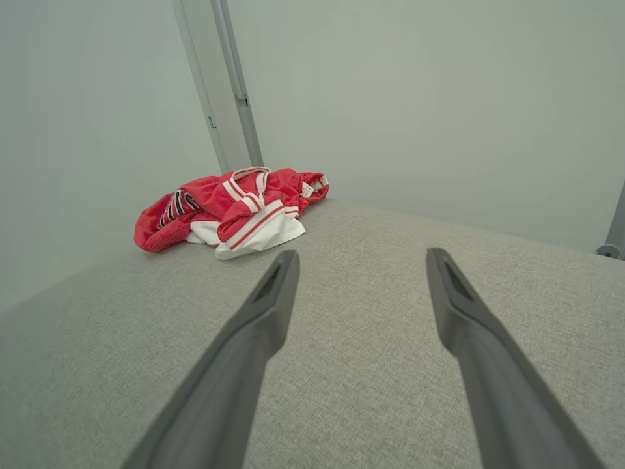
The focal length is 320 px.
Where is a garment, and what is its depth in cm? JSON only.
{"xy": [234, 210], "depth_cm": 37.0}
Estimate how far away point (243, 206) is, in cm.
37.0
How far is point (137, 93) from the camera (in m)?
0.782
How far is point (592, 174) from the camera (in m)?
0.545
